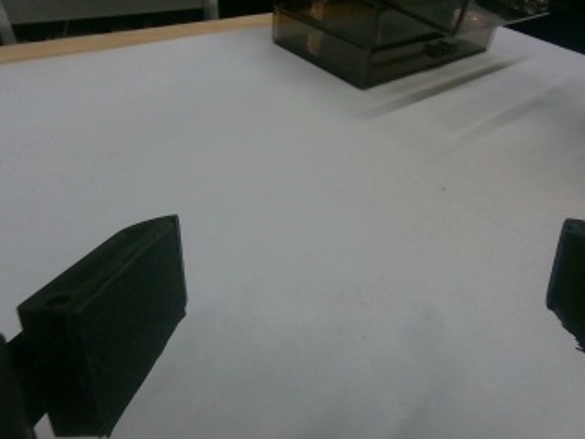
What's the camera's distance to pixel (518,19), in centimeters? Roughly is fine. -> 31cm.
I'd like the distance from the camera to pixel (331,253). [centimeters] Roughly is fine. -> 20cm.
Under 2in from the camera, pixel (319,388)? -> No.
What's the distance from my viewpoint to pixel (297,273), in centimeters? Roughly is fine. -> 19cm.
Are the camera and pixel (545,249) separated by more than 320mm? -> No.
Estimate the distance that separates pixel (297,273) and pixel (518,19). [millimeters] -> 295mm.
